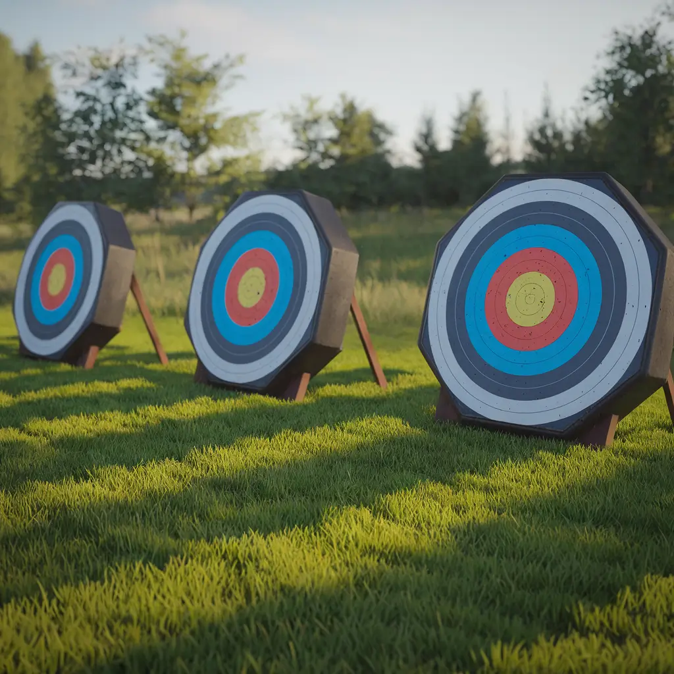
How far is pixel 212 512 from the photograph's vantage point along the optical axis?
255cm

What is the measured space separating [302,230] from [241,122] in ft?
72.3

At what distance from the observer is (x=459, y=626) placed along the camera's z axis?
68.4 inches

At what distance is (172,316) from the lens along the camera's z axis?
10.7m

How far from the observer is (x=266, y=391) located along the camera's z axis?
4848mm

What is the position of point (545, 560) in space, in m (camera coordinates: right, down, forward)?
(0.66, 0.71, 2.14)

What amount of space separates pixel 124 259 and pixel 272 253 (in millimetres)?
1805

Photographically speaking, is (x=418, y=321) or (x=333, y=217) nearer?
(x=333, y=217)

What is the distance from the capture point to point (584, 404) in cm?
349

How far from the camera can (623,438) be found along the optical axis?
380 centimetres

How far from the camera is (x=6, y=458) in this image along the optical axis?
129 inches

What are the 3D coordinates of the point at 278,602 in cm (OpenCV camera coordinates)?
(-16, 73, 184)

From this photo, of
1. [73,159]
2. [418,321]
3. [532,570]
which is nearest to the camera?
[532,570]

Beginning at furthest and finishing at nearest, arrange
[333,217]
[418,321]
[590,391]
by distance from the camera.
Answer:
[418,321] > [333,217] > [590,391]

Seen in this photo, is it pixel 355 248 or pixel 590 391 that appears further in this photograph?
pixel 355 248

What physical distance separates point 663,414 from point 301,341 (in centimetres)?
250

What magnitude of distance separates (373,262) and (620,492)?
17223 mm

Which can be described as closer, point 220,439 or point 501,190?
point 220,439

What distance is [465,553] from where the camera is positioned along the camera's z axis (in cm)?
219

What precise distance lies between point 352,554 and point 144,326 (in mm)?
8568

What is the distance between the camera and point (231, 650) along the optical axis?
1.65 metres

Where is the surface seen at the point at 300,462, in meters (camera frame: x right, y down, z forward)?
(-0.18, 0.60, 3.22)

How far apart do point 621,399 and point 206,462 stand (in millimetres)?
2104
